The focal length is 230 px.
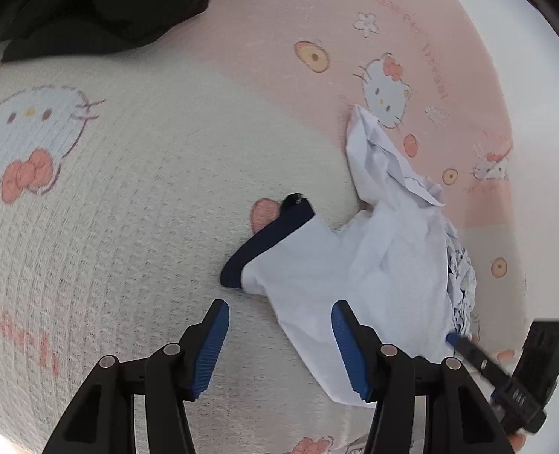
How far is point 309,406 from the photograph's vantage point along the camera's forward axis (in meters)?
0.136

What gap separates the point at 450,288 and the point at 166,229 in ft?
1.606

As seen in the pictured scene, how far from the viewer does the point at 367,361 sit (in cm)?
6.7

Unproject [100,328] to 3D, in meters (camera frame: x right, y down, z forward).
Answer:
(-0.093, 0.051, 0.084)

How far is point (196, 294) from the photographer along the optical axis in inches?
4.89

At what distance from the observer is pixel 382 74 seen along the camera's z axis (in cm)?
33.8

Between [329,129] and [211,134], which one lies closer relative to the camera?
[211,134]

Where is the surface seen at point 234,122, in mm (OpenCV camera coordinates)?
(-40, -94, 190)

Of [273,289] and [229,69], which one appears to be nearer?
[273,289]

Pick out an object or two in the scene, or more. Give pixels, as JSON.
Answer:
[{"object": "white shirt", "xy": [392, 258]}]

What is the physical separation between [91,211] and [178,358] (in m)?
0.098

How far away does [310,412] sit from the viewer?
0.135 metres

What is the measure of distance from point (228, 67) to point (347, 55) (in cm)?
22.1

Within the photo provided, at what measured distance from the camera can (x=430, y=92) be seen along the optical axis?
0.375 meters

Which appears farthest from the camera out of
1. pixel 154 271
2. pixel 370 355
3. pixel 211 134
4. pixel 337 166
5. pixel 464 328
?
pixel 464 328

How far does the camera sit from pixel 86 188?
10.1 cm

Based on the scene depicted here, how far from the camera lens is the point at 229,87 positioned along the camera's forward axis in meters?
0.202

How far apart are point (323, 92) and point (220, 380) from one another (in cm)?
36.1
